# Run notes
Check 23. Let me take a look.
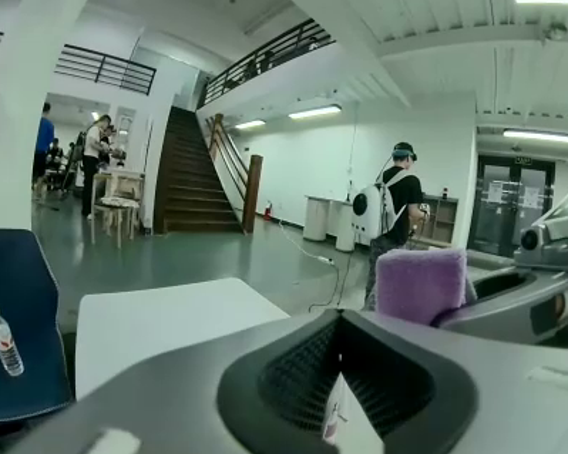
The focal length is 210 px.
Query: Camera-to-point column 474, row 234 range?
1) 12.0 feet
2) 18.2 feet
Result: 1
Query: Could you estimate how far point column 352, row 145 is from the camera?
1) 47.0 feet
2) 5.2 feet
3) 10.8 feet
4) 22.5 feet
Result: 3
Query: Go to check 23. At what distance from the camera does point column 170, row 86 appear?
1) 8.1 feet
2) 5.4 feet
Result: 1
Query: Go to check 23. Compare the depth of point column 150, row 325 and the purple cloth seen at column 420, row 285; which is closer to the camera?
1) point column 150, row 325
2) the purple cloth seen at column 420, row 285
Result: 2
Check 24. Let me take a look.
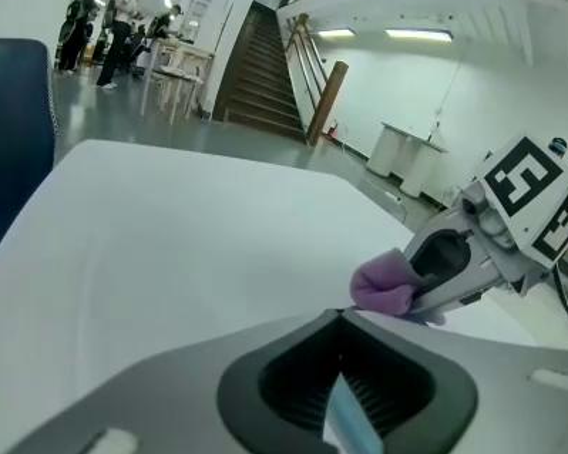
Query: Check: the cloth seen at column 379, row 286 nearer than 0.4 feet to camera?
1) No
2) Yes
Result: 1
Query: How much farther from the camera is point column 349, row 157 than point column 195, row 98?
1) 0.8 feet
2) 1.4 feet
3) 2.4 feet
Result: 3
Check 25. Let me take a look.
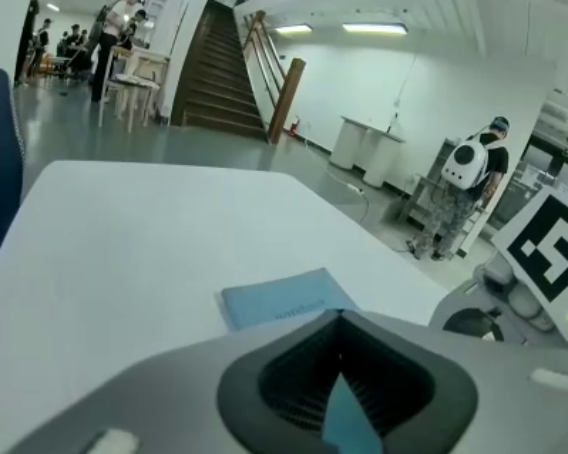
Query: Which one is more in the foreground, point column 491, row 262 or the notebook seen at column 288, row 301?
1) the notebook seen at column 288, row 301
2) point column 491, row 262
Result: 2
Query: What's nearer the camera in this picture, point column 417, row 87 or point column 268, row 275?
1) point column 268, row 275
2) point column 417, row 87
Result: 1
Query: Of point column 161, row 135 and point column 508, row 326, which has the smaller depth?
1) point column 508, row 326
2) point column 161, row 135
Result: 1
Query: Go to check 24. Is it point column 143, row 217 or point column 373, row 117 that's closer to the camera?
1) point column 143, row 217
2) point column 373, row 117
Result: 1
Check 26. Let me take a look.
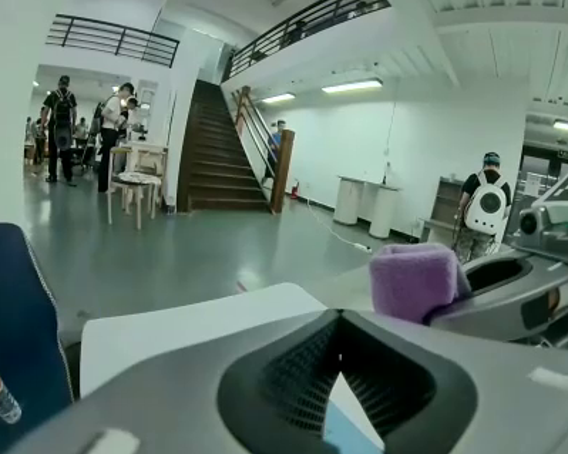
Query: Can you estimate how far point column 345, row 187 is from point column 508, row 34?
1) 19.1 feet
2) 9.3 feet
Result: 2
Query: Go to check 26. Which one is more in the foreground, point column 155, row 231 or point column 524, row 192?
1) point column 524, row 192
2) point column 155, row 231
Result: 2
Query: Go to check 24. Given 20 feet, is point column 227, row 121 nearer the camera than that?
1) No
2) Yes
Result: 2
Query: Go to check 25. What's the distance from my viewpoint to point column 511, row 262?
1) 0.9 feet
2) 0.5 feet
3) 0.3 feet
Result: 3
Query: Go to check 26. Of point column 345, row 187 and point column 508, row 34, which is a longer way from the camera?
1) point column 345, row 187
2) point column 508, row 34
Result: 1
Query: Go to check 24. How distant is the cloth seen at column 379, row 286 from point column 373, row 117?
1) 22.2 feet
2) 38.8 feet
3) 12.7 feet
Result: 3
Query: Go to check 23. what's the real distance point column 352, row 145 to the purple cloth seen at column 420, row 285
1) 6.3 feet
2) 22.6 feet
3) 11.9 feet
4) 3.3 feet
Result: 3
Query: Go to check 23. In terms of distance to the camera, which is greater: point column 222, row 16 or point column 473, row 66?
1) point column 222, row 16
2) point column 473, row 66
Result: 1
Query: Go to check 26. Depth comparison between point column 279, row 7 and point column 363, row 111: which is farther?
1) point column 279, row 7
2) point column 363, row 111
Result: 1
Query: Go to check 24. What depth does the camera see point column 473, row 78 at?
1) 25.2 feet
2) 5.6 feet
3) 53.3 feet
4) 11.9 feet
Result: 2
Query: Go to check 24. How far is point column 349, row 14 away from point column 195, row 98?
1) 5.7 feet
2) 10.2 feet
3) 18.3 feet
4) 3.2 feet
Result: 2
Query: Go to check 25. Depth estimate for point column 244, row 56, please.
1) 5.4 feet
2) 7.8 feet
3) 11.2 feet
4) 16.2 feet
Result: 3
